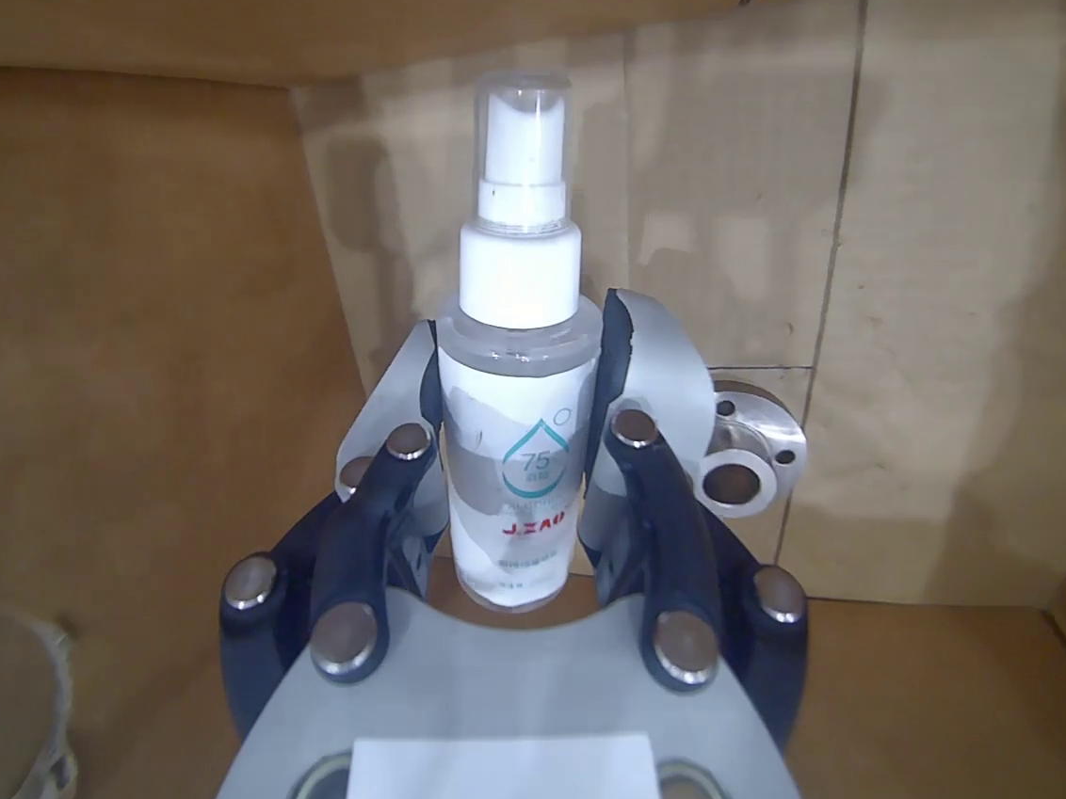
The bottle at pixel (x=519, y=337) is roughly 38 millimeters across.
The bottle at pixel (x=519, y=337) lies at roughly 104 millimeters from the camera.
